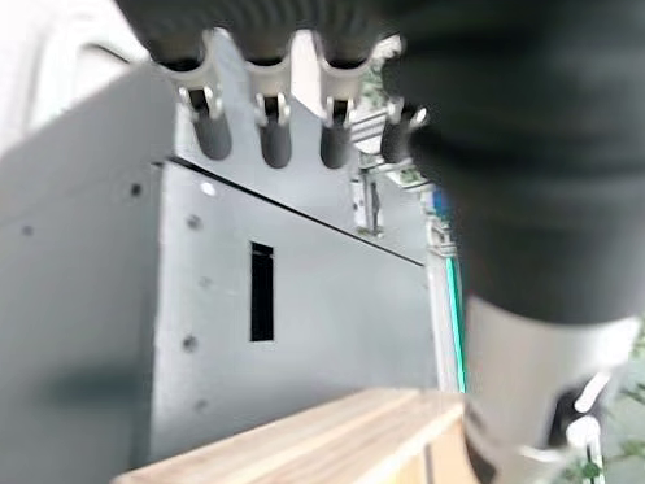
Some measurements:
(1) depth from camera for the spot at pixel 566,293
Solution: about 63 mm
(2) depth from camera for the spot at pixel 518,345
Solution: about 73 mm
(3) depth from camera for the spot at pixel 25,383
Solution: about 370 mm
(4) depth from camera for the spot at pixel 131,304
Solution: about 300 mm
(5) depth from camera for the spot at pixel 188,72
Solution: about 115 mm
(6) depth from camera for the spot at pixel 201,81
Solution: about 121 mm
